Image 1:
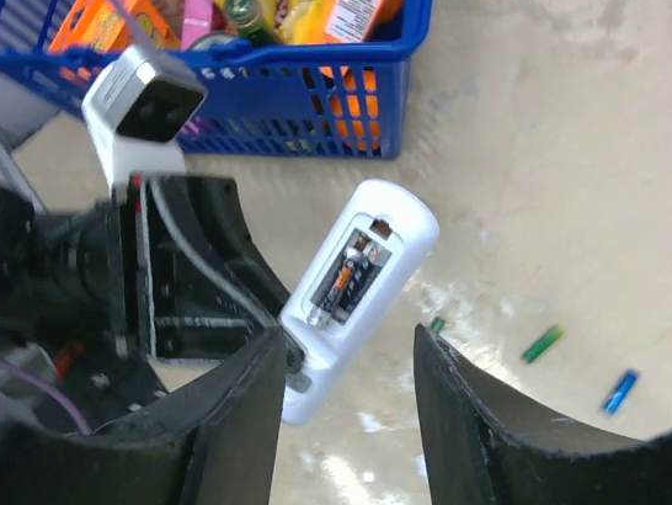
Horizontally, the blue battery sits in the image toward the right.
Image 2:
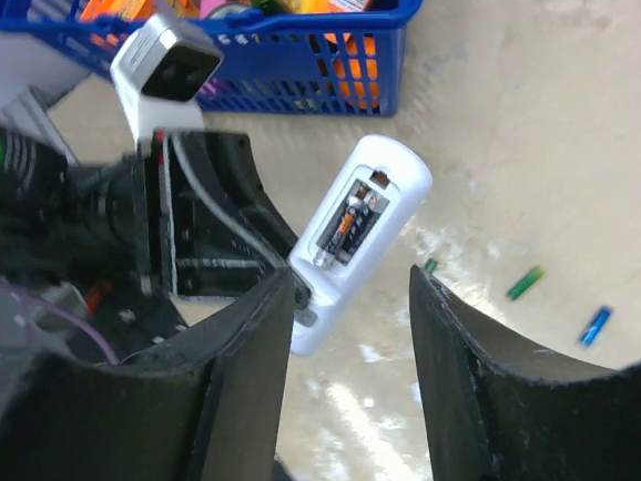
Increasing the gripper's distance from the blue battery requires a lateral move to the left.
